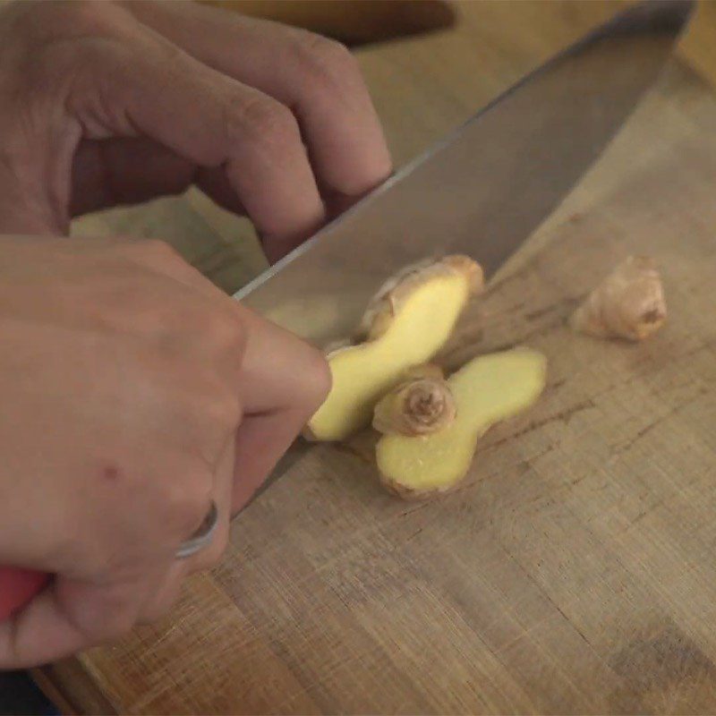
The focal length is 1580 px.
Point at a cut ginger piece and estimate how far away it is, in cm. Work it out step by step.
Position in the image: (395, 341)
Endpoints: (312, 439), (464, 257)
Apparent span = sqrt((464 - 312)^2 + (439 - 257)^2) = 237 px
Real span: about 5.0 cm
Depth = focal length * real span / apparent span = 1580 * 5.0 / 237 = 33.3 cm
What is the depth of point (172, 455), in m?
0.252
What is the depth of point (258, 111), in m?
0.318
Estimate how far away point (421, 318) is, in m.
0.334
